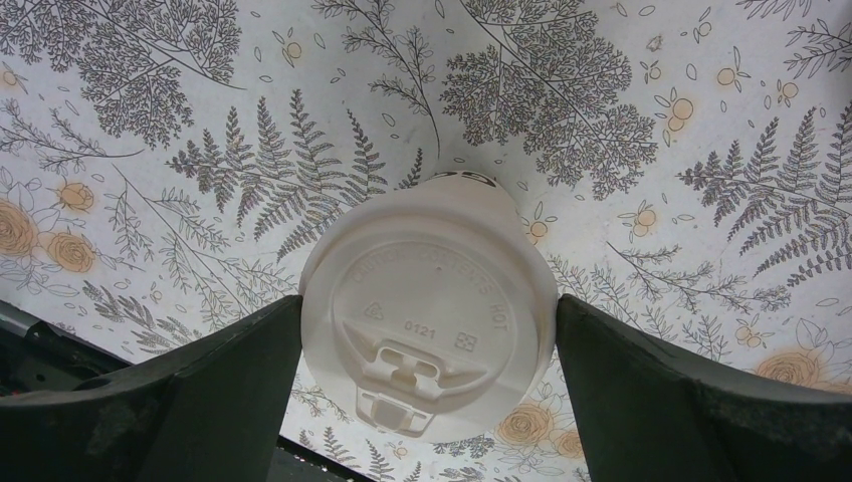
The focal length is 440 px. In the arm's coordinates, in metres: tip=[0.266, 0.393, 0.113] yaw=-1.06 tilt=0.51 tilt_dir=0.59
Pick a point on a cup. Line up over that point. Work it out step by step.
Cup: pixel (427, 285)
Going straight down, the gripper lands at: (427, 299)
Gap right in the picture ≈ 0.001 m
Gap up in the picture ≈ 0.012 m
Picture right, in the arm's axes = (cos(yaw), sin(yaw)) = (cos(-1.06), sin(-1.06)) = (0.489, -0.872)
Picture up, in the arm's axes = (-sin(yaw), cos(yaw)) = (0.872, 0.489)
Move = gap right · picture right + gap up · picture up = 0.001 · (0.489, -0.872) + 0.012 · (0.872, 0.489) = (0.011, 0.005) m
Goal = tip + move = (0.266, 0.393) + (0.011, 0.005) = (0.277, 0.398) m
Length of the move = √(0.011² + 0.005²) = 0.012 m
Lined up already (within 0.02 m)? 0.012 < 0.02, so yes
